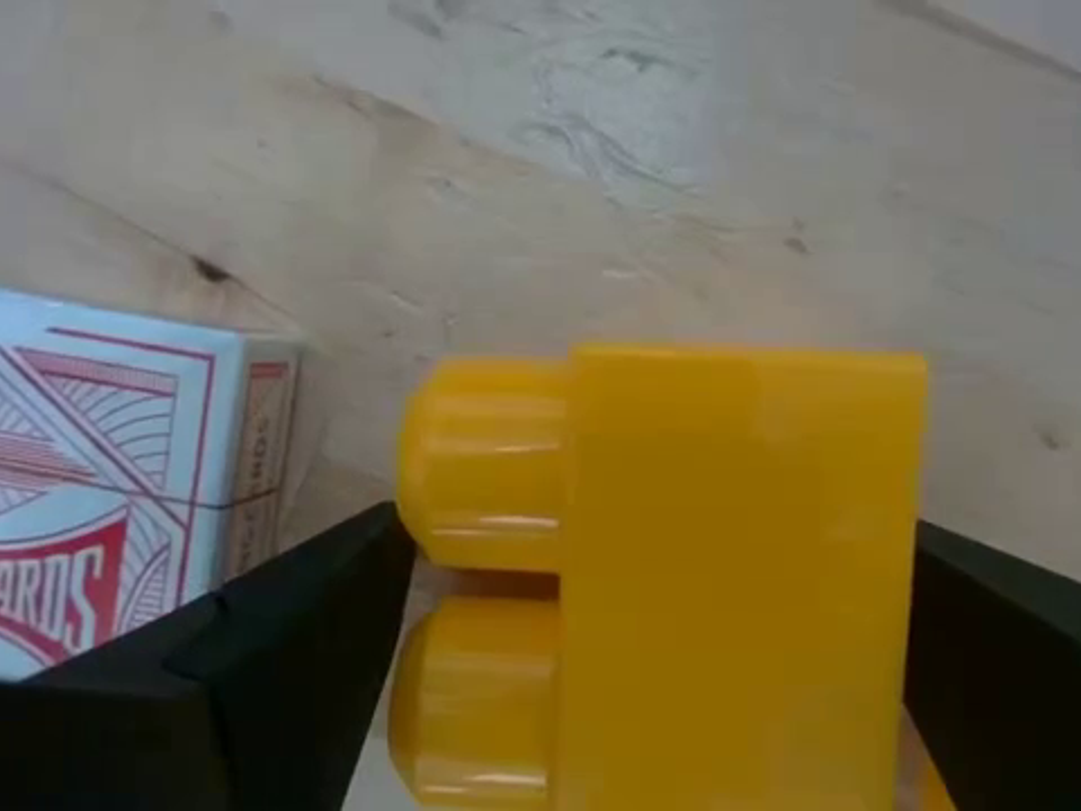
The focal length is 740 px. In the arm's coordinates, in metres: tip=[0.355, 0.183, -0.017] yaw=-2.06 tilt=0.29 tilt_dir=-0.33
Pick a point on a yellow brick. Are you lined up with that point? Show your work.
Yellow brick: pixel (692, 564)
Going straight down, the gripper lands at: (636, 532)
Error right in the picture: about 0.004 m
Error up in the picture: about 0.003 m
Picture right, in the arm's axes = (cos(yaw), sin(yaw)) = (cos(-2.06), sin(-2.06)) = (-0.470, -0.883)
Picture up, in the arm's axes = (-sin(yaw), cos(yaw)) = (0.883, -0.470)
Move = error right * picture right + error up * picture up = 0.004 * (-0.470, -0.883) + 0.003 * (0.883, -0.470) = (0.001, -0.005) m
New position = tip + move = (0.355, 0.183) + (0.001, -0.005) = (0.356, 0.178) m
Length of the move = sqrt(0.001^2 + (-0.005)^2) = 0.005 m
Lined up (within 0.02 m)? 0.005 < 0.02, so yes
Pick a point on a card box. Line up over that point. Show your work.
Card box: pixel (28, 530)
Going straight down, the gripper lands at: (636, 532)
Error right in the picture: about -0.078 m
Error up in the picture: about 0.004 m
Picture right, in the arm's axes = (cos(yaw), sin(yaw)) = (cos(-2.06), sin(-2.06)) = (-0.470, -0.883)
Picture up, in the arm's axes = (-sin(yaw), cos(yaw)) = (0.883, -0.470)
Move = error right * picture right + error up * picture up = -0.078 * (-0.470, -0.883) + 0.004 * (0.883, -0.470) = (0.040, 0.067) m
New position = tip + move = (0.355, 0.183) + (0.040, 0.067) = (0.395, 0.250) m
Length of the move = sqrt(0.040^2 + 0.067^2) = 0.078 m
Lined up before moving (within 0.02 m)? 0.078 >= 0.02, so no
